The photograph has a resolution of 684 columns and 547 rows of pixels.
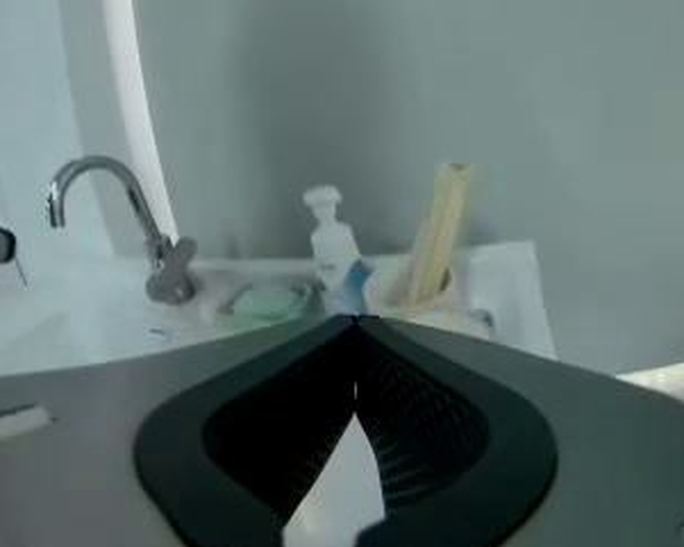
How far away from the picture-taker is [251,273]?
0.512m

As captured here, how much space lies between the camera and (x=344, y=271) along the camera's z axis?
38.7cm

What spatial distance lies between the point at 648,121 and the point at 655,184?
0.097 meters

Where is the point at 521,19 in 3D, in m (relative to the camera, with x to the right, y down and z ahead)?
(0.246, -0.325, 0.335)

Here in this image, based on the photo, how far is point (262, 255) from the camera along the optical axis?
2.330ft

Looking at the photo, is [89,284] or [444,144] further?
[89,284]

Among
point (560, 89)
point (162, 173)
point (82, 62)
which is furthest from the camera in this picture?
point (162, 173)

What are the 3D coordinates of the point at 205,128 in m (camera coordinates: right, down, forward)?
(-0.279, -0.274, 0.618)

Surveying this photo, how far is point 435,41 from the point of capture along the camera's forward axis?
394 millimetres

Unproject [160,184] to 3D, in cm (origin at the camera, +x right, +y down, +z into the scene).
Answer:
(-42.7, -18.3, 73.8)

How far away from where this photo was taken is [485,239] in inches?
20.45

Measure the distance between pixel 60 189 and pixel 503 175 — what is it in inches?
23.72

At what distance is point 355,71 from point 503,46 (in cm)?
22.6

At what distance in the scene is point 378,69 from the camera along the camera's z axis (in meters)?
0.443

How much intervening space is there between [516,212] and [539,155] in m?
0.093

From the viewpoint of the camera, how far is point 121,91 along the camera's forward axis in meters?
0.618

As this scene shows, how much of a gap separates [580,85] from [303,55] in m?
0.430

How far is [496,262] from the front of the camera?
0.381 metres

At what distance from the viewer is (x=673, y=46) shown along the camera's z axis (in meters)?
0.273

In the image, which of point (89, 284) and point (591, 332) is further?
point (89, 284)

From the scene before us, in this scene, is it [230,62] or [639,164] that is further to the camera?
[230,62]

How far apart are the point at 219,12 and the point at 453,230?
0.573m

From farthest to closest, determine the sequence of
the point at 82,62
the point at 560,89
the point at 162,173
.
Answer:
the point at 162,173 → the point at 82,62 → the point at 560,89
